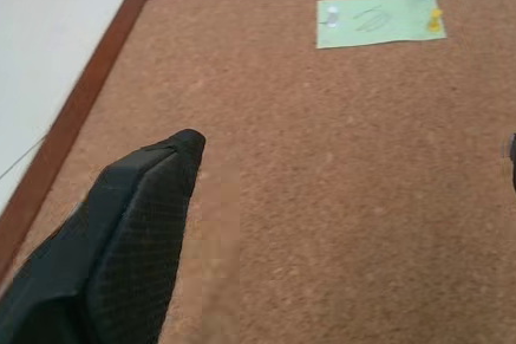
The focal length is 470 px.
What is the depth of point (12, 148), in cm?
26.7
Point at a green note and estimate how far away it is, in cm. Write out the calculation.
Pixel: (390, 18)
Edge pixels: (318, 23), (430, 15)
Size in the image = sqrt((430 - 318)^2 + (23 - 15)^2) = 112 px
Physical size: about 6.8 cm
Distance from the camera = focal length * physical size / size in the image = 470 * 6.8 / 112 = 28.5 cm
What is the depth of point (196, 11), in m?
0.32
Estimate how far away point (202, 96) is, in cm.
25.9
